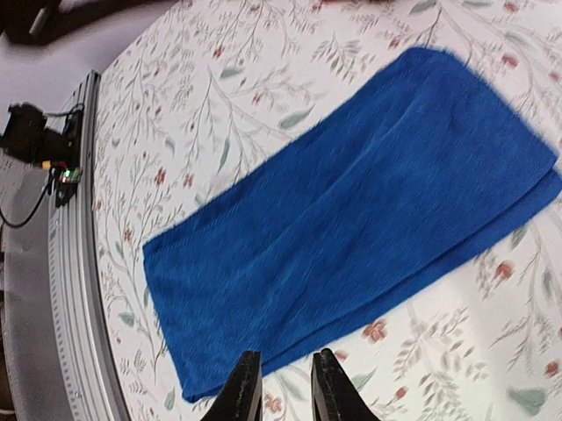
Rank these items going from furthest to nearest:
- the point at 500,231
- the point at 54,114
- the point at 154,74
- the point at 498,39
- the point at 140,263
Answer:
the point at 54,114
the point at 154,74
the point at 140,263
the point at 498,39
the point at 500,231

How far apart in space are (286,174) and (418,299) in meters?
0.13

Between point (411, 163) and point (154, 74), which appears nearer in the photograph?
point (411, 163)

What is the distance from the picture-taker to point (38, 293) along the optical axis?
0.40 metres

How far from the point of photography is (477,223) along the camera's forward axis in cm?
15.8

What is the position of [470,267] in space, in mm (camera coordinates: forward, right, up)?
(160, 118, -37)

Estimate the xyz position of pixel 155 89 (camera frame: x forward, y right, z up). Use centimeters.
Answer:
(36.0, -17.2, 16.1)

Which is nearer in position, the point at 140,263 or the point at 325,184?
the point at 325,184

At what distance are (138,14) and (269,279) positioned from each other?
57.6 centimetres

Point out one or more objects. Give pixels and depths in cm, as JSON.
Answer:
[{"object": "metal rail", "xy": [75, 262], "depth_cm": 35.3}]

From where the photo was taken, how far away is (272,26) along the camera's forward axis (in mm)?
292

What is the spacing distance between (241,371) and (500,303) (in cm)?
16.3

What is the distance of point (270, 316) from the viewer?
20.3 centimetres

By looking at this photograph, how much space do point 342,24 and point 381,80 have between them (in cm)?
9.0

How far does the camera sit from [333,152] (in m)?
0.21

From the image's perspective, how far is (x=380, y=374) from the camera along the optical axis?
16.7 cm

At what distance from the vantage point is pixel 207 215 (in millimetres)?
253

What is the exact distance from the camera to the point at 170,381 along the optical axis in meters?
0.23
